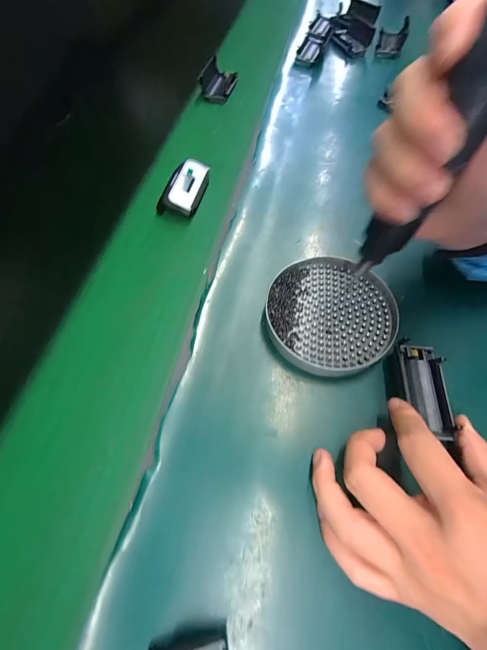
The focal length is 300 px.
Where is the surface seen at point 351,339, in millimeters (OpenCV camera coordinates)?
(95, 13, 266)

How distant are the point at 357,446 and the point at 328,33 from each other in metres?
0.686

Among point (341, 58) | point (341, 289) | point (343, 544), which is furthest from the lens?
point (341, 58)

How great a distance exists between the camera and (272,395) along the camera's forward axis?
0.871ft

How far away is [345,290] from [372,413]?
113mm

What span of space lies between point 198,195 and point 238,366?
0.216 m

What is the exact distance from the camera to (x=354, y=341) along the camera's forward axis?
0.866ft

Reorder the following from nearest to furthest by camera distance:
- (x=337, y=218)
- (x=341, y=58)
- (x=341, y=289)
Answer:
(x=341, y=289)
(x=337, y=218)
(x=341, y=58)

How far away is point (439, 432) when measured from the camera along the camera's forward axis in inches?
9.10

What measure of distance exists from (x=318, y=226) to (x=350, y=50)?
413mm

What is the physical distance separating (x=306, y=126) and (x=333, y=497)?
0.453 m

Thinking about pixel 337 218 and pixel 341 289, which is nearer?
pixel 341 289

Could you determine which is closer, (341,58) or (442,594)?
(442,594)

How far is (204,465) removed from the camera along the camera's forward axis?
231 millimetres

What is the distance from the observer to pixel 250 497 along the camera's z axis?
0.728ft

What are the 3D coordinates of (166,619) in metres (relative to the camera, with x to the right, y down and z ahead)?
(-0.048, 0.185, 0.190)

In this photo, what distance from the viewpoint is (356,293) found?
0.287m

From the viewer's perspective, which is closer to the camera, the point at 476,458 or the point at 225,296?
the point at 476,458

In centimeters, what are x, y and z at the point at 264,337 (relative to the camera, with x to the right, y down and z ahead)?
(1.9, 1.2, 28.1)

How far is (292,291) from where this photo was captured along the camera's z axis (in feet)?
0.939

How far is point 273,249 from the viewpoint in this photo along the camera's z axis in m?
0.326

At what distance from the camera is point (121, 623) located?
187 millimetres

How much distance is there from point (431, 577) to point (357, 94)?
0.583 metres
